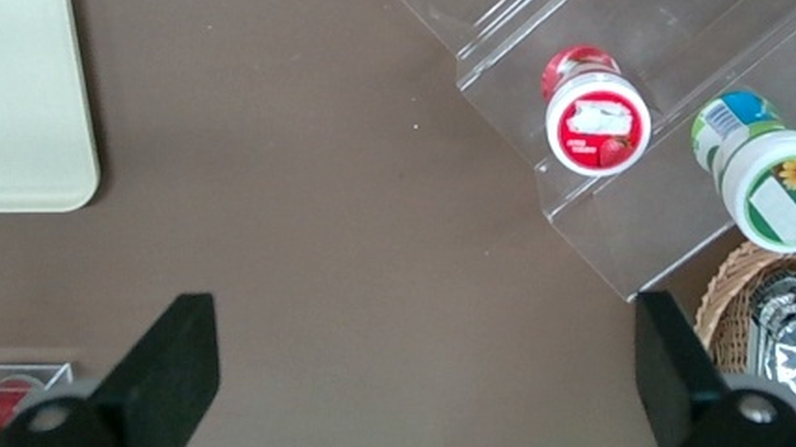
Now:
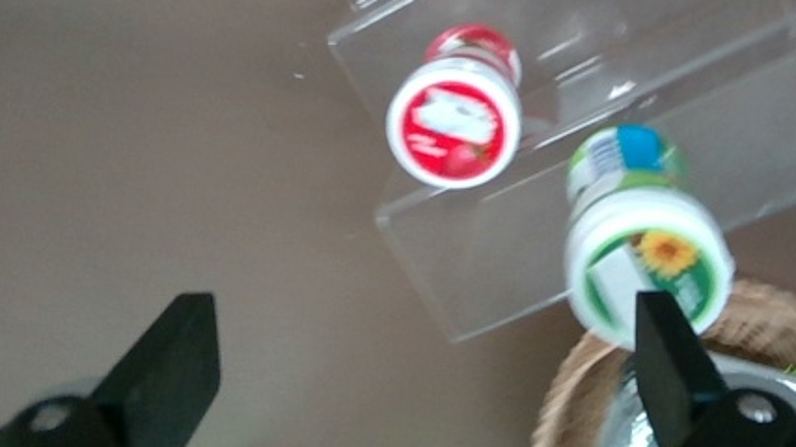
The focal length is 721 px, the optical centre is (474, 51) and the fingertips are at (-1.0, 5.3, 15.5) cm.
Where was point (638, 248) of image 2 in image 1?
[782, 174]
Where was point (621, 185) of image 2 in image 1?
[751, 135]
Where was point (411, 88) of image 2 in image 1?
[560, 104]
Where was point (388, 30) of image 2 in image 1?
[507, 66]
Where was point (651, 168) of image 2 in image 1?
[761, 119]
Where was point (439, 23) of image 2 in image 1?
[544, 51]
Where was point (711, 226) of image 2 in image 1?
out of view
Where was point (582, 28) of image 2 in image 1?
[661, 29]
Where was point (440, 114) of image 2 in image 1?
[589, 119]
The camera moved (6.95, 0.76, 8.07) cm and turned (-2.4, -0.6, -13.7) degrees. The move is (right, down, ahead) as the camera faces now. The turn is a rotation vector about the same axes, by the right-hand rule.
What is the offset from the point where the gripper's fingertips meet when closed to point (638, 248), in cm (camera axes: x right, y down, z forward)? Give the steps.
Match in image 1: (782, 174)
Lens distortion: small
Corrected for the turn = (782, 174) rotated by (2.4, 0.6, 13.7) degrees = (754, 214)
Shift in x = 754 - 638 = 116 px
Pixels from centre = 754 - 474 = 280 px
Depth = (focal length * move right - pixels from centre * move ahead) / shift = (721 * 6.95 - 280 * 8.07) / 116 = (5010.95 - 2259.6) / 116 = 2751.35 / 116 = 23.7 cm
Right of the camera = (x - centre x) * depth / focal length = (638 - 474) * 23.7 / 721 = 5.4 cm
Down from the camera = (y - centre y) * depth / focal length = (248 - 51) * 23.7 / 721 = 6.5 cm
From the fingertips = (right, down, depth) - fingertips = (5.4, 6.5, 23.7) - (-1.0, 5.3, 15.5) = (6.4, 1.2, 8.2) cm
Would the fingertips close on that exact spot? no
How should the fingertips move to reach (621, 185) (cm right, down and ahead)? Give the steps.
Match in image 1: (751, 135)
Lens distortion: small
Corrected for the turn = (751, 135) rotated by (2.4, 0.6, 13.7) degrees = (734, 169)
Shift in x = 734 - 621 = 113 px
Pixels from centre = 734 - 474 = 260 px
Depth = (focal length * move right - pixels from centre * move ahead) / shift = (721 * 6.95 - 260 * 8.07) / 113 = (5010.95 - 2098.2) / 113 = 2912.75 / 113 = 25.8 cm
Right of the camera = (x - centre x) * depth / focal length = (621 - 474) * 25.8 / 721 = 5.3 cm
Down from the camera = (y - centre y) * depth / focal length = (185 - 51) * 25.8 / 721 = 4.8 cm
From the fingertips = (right, down, depth) - fingertips = (5.3, 4.8, 25.8) - (-1.0, 5.3, 15.5) = (6.3, -0.5, 10.3) cm
Would the fingertips close on that exact spot? no
